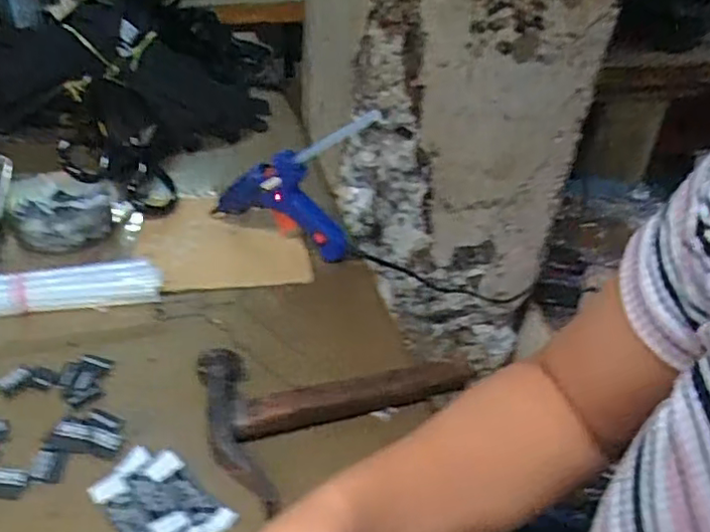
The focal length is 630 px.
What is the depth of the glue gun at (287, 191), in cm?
56.5
